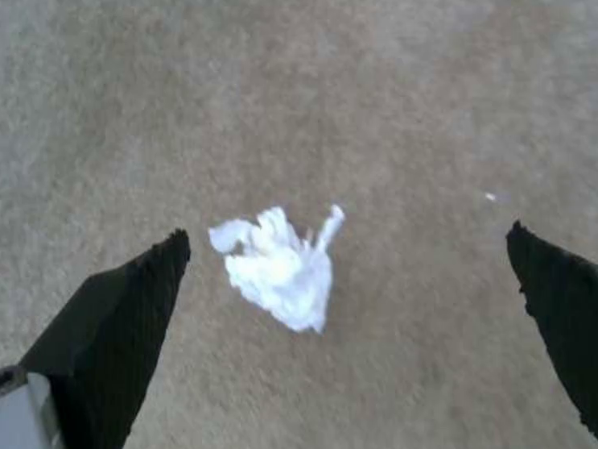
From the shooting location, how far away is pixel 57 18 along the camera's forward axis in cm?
31.6

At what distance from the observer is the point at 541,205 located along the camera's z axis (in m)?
0.250

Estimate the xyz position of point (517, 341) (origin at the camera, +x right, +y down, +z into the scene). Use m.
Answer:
(0.141, 0.056, 0.242)

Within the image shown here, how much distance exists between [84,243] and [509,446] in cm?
30.2

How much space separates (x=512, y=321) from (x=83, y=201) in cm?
30.0

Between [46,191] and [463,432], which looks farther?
[46,191]

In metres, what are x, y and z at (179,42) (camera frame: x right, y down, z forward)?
(-0.088, -0.101, 0.299)

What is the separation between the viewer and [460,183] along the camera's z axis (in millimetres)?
259

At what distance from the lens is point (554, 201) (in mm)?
250

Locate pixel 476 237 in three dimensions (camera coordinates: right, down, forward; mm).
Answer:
(118, 6, 253)

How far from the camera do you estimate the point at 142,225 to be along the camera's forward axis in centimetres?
27.9

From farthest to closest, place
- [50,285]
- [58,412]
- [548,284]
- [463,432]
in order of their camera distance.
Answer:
[50,285], [463,432], [548,284], [58,412]

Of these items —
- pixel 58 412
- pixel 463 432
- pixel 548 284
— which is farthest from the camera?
pixel 463 432

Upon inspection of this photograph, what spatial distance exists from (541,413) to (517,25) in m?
0.196

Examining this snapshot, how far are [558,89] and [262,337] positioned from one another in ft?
0.774

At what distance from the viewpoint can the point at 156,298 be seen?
10.4 centimetres

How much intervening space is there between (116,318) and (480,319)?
22.8cm

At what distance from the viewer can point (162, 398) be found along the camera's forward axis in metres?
0.267

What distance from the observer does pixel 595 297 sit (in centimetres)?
8.3

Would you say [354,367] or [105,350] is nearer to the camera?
[105,350]

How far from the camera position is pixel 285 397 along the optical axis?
25.7 centimetres

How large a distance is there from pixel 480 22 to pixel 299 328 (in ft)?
0.660
